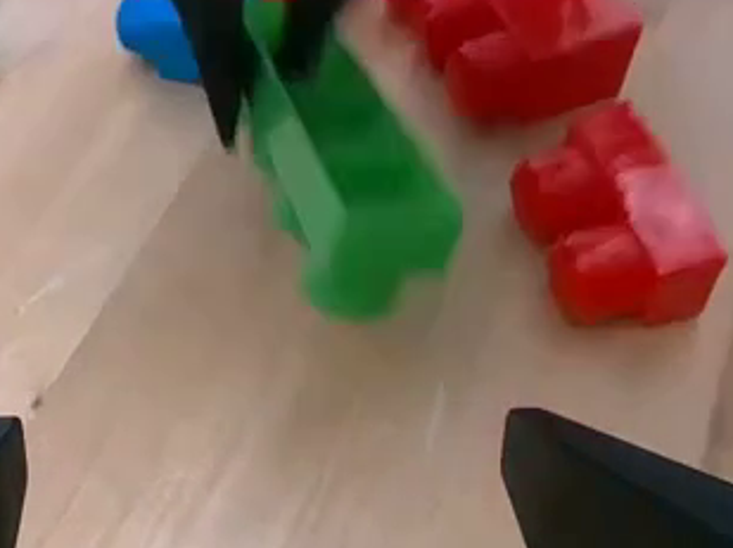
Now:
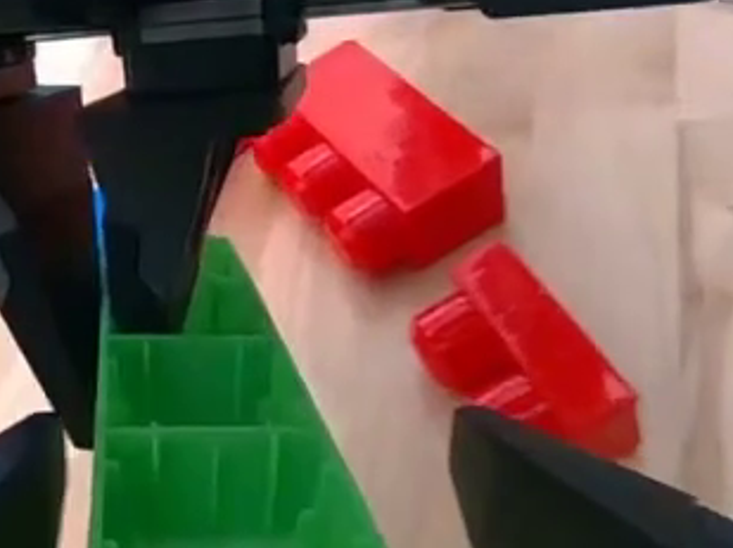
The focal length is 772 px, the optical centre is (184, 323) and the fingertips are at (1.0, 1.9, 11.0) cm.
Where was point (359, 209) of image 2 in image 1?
[486, 50]
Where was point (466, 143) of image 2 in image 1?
[611, 9]
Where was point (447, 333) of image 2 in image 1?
[552, 175]
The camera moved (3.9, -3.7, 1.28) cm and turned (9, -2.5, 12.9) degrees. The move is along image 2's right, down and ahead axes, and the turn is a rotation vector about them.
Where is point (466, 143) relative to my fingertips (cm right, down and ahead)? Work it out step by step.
Same point in image 1: (611, 9)
Lens distortion: small
Without the rotation = (611, 9) rotated by (-9, 2.5, -12.9) degrees = (564, 51)
Disparity in x = 564 - 466 = 98 px
Pixels from centre = 564 - 184 = 380 px
Depth = (focal length × move right - pixels from centre × move ahead) / disparity = (772 × 3.9 - 380 × 1.28) / 98 = (3010.8 - 486.4) / 98 = 2524.4 / 98 = 25.8 cm
Right of the camera = (x - centre x) × depth / focal length = (466 - 184) × 25.8 / 772 = 9.4 cm
Down from the camera = (y - centre y) × depth / focal length = (143 - 323) × 25.8 / 772 = -6.0 cm
From the fingertips = (right, down, depth) - fingertips = (9.4, -6.0, 25.8) - (1.0, 1.9, 11.0) = (8.4, -7.9, 14.8) cm
Is that point where the fingertips would close? no
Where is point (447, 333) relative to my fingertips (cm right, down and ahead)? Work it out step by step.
Same point in image 1: (552, 175)
Lens distortion: small
Without the rotation = (552, 175) rotated by (-9, 2.5, -12.9) degrees = (555, 214)
Disparity in y = 214 - 333 = -119 px
Pixels from centre = 214 - 323 = -109 px
Depth = (focal length × move down - pixels from centre × move ahead) / disparity = (772 × (-3.7) - (-109) × 1.28) / (-119) = (-2856.4 - (-139.52)) / (-119) = -2716.88 / (-119) = 22.8 cm
Right of the camera = (x - centre x) × depth / focal length = (447 - 184) × 22.8 / 772 = 7.8 cm
Down from the camera = (y - centre y) × depth / focal length = (333 - 323) × 22.8 / 772 = 0.3 cm
From the fingertips = (right, down, depth) - fingertips = (7.8, 0.3, 22.8) - (1.0, 1.9, 11.0) = (6.8, -1.6, 11.8) cm
Is that point where the fingertips would close? no
